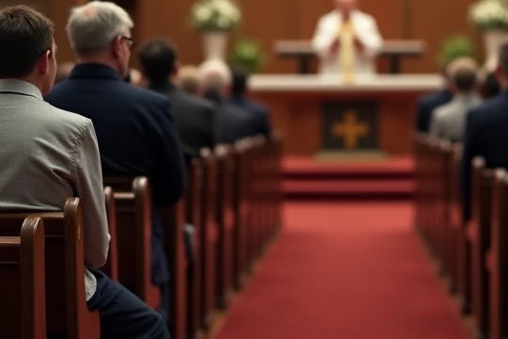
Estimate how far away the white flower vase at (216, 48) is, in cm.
1121.1
